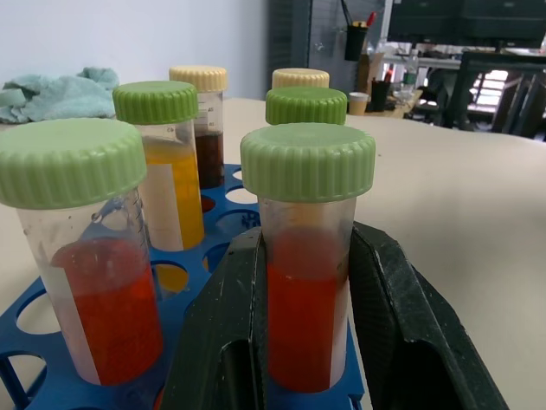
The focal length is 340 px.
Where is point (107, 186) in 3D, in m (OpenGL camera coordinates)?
(-0.038, 0.004, -0.078)

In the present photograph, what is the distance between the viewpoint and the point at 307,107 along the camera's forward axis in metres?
0.127

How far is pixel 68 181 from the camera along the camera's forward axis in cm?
7.2

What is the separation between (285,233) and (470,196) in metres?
0.313

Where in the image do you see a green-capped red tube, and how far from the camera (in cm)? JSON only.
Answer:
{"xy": [306, 283], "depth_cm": 8.6}

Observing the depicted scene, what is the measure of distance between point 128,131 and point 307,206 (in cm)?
4.9

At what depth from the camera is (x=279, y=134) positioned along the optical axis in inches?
3.31

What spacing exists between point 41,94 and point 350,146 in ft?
1.964

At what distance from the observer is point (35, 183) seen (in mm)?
69

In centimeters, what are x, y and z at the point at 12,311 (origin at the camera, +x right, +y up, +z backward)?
(-9.6, -3.9, -12.4)

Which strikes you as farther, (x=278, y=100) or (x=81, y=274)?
(x=278, y=100)

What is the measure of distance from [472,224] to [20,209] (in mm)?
303

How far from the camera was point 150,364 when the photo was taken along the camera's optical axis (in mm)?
107

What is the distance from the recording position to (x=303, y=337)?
9.2cm

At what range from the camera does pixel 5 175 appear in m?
0.068

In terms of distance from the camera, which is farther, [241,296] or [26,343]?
[26,343]

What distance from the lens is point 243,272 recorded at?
7.6 cm
